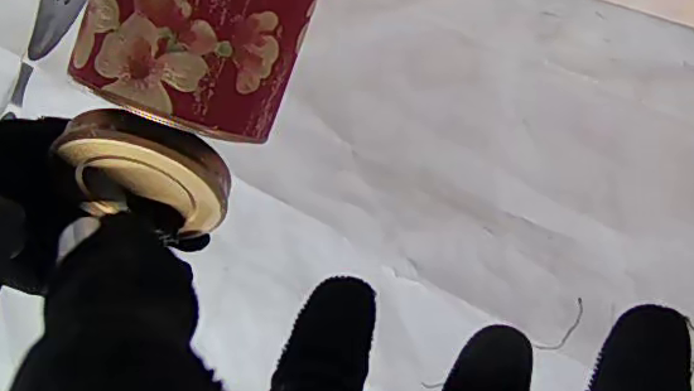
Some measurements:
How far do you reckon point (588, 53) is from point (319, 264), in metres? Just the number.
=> 0.260
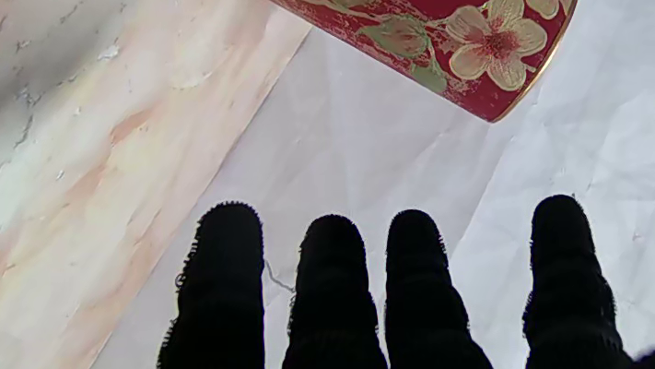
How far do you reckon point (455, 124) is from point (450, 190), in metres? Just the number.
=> 0.074
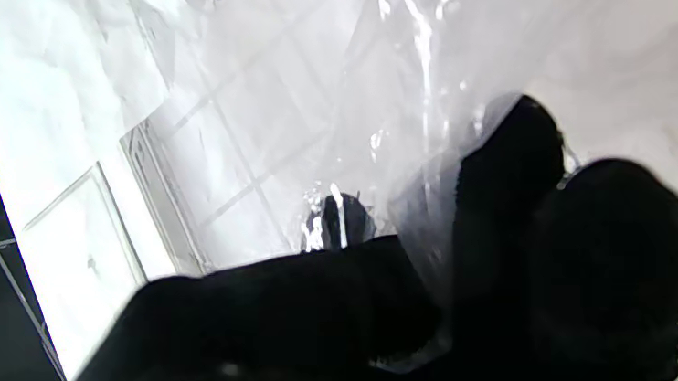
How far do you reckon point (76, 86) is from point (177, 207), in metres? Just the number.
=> 0.223
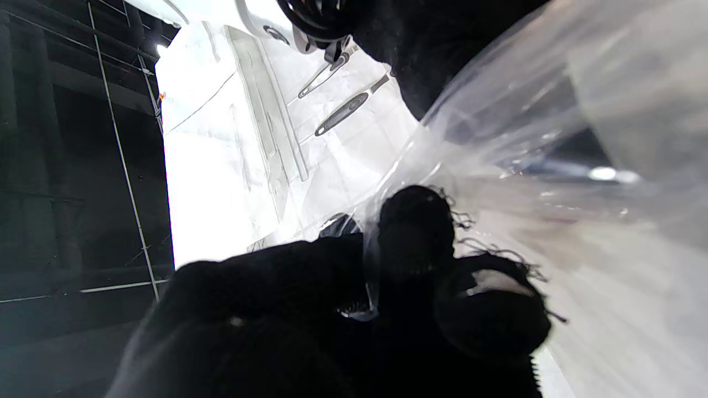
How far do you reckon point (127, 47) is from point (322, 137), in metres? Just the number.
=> 2.574
